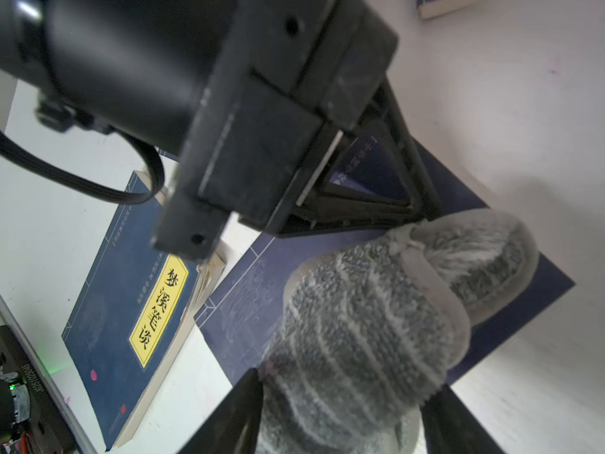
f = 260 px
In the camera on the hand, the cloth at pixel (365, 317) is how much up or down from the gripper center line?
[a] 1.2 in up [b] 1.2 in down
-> a
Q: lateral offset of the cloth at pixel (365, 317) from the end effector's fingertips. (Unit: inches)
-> 0.4 in right
